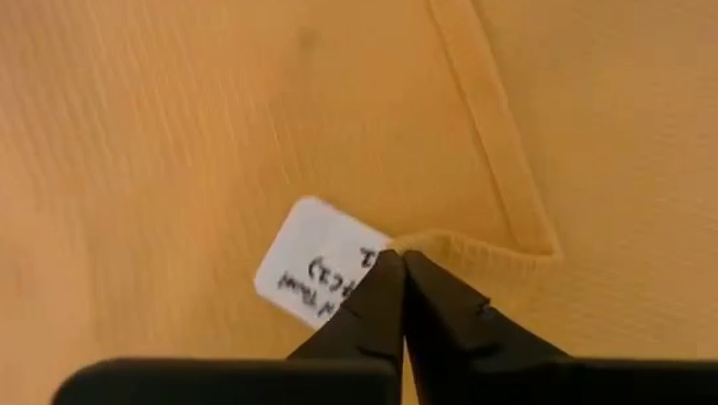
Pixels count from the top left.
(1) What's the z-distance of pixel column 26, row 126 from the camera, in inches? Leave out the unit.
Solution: 5.4
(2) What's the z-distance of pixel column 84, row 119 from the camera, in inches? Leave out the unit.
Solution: 5.4
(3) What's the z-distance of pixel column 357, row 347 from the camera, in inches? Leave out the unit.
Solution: 2.4
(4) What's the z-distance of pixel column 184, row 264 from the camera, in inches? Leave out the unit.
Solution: 5.2
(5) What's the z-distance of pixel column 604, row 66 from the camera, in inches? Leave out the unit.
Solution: 5.5
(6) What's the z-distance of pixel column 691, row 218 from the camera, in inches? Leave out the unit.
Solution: 5.2
